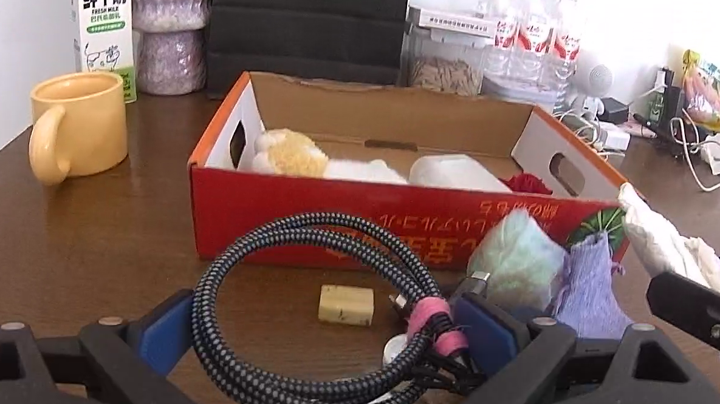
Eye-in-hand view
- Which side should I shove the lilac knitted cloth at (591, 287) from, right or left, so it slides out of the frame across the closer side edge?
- Left
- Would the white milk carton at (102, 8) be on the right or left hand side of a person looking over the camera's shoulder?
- Left
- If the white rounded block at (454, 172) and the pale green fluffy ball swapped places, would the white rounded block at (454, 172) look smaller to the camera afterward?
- No
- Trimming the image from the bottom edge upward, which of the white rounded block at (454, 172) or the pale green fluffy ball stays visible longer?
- The white rounded block
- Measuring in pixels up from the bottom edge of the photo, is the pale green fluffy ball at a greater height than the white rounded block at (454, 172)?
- No
